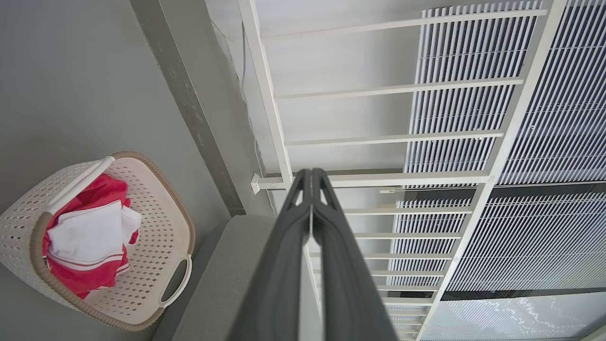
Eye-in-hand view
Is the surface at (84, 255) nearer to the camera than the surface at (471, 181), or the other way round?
The surface at (84, 255).
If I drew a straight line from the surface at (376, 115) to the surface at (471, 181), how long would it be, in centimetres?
46.9 centimeters.
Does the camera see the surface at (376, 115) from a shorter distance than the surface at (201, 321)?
No.
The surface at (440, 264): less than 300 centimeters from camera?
Yes.
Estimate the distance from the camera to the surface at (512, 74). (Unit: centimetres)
70.0 centimeters.
